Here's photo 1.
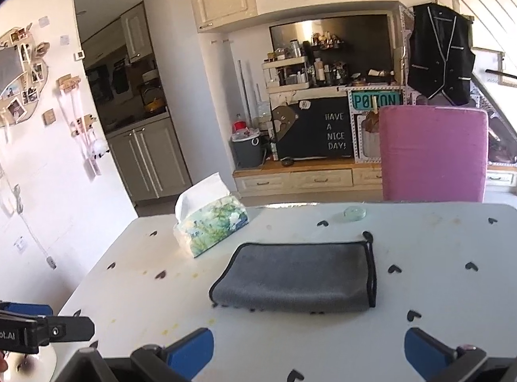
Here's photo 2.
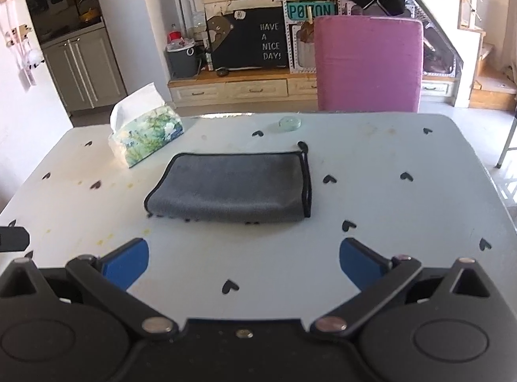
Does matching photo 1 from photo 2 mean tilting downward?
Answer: no
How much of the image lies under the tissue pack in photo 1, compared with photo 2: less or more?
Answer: less
